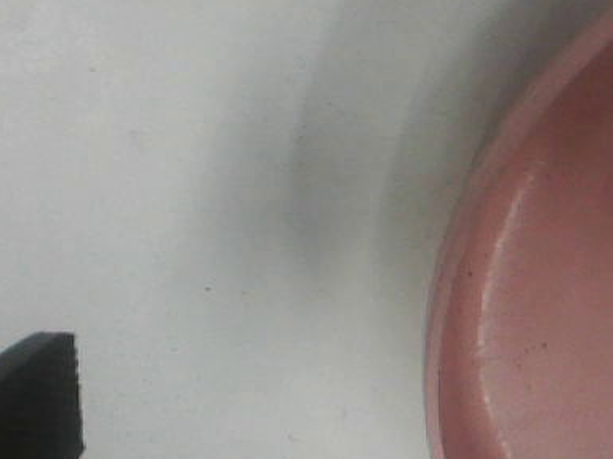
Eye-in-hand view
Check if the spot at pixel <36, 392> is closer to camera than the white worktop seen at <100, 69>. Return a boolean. true
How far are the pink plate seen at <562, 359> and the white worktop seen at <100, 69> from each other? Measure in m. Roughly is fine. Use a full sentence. The distance of the pink plate seen at <562, 359> from the white worktop seen at <100, 69> is about 0.14 m.
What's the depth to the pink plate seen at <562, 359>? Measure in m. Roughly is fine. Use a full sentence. The distance from the camera to the pink plate seen at <562, 359> comes out to 0.22 m.
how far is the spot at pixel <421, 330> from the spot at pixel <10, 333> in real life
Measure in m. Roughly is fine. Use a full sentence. The distance of the spot at pixel <10, 333> from the spot at pixel <421, 330> is about 0.11 m.
